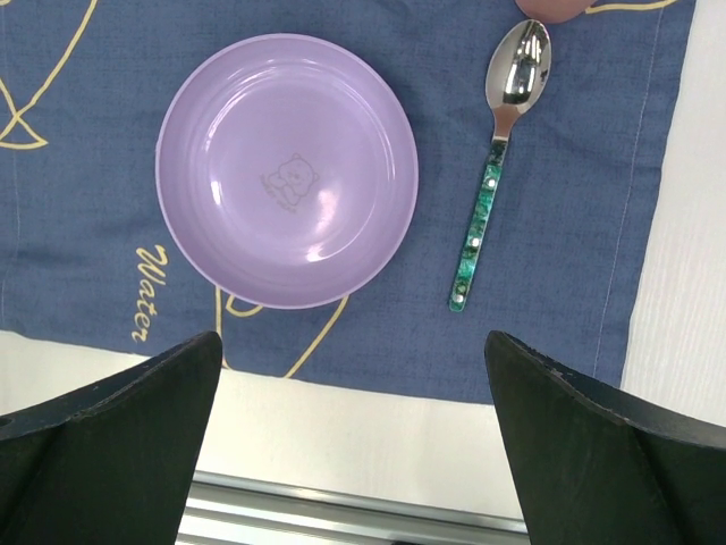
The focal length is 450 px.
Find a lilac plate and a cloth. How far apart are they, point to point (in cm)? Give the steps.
Lilac plate: at (288, 165), depth ≈ 35.1 cm
Cloth: at (94, 271), depth ≈ 38.3 cm
Offset in the image plane ≈ 19.3 cm
Depth offset = 38.3 − 35.1 = 3.2 cm
Distance = √(offset in the image plane² + depth offset²) = √(19.3² + 3.2²) = 19.6 cm
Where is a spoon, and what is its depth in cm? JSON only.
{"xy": [517, 73], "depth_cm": 30.2}
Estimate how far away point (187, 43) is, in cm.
34.3
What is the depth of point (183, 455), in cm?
11.6
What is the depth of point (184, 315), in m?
0.382
